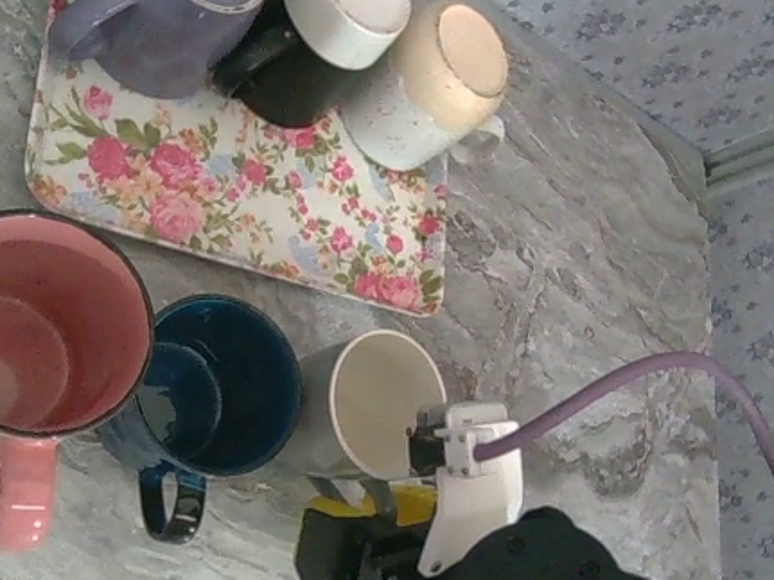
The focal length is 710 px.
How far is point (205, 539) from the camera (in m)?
0.41
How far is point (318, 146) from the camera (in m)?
0.50
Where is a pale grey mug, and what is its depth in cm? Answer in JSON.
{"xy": [385, 403], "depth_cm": 41.3}
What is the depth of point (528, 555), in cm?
24.2
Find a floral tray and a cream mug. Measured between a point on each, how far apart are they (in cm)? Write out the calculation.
Floral tray: pixel (232, 189), depth: about 45.3 cm
Cream mug: pixel (439, 72), depth: about 44.9 cm
Offset in the image plane: about 15.2 cm
Depth offset = 45.3 - 44.9 = 0.4 cm
Straight-line distance = sqrt(offset in the image plane^2 + depth offset^2) = sqrt(15.2^2 + 0.4^2) = 15.2 cm
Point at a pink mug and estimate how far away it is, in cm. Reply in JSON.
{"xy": [26, 331], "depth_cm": 35.8}
